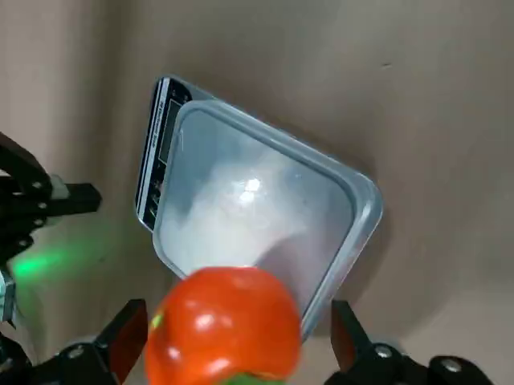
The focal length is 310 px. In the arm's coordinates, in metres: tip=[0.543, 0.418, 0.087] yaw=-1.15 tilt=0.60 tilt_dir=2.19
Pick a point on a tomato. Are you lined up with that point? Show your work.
Tomato: at (220, 328)
Spot straight below the gripper: (240, 302)
Offset right in the image ≈ -0.001 m
Offset up in the image ≈ -0.006 m
Image right, in the arm's axes = (cos(yaw), sin(yaw)) = (cos(-1.15), sin(-1.15)) = (0.408, -0.913)
Image up, in the arm's axes = (-sin(yaw), cos(yaw)) = (0.913, 0.408)
Move = offset right × image right + offset up × image up = -0.001 × (0.408, -0.913) + (-0.006) × (0.913, 0.408) = (-0.006, -0.002) m
Goal = tip + move = (0.543, 0.418) + (-0.006, -0.002) = (0.537, 0.416) m
Length of the move = √((-0.006)² + (-0.002)²) = 0.006 m
Lined up (within 0.02 m)? 0.006 < 0.02, so yes
